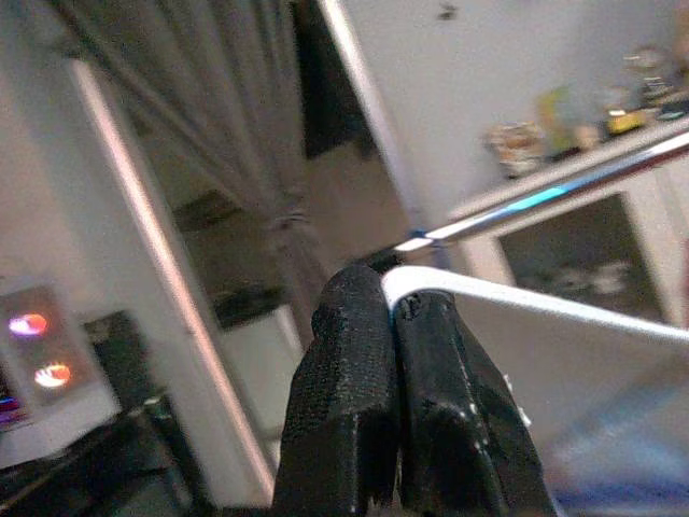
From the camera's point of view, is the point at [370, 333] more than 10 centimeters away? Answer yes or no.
no

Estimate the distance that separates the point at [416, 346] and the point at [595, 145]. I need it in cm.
105.6 centimeters

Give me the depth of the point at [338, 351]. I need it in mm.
That's 65 millimeters.

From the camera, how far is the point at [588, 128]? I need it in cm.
It's 94.9 centimeters away.

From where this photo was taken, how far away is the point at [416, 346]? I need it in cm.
Close to 6.7 centimeters.

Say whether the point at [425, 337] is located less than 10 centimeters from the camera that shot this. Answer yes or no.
yes

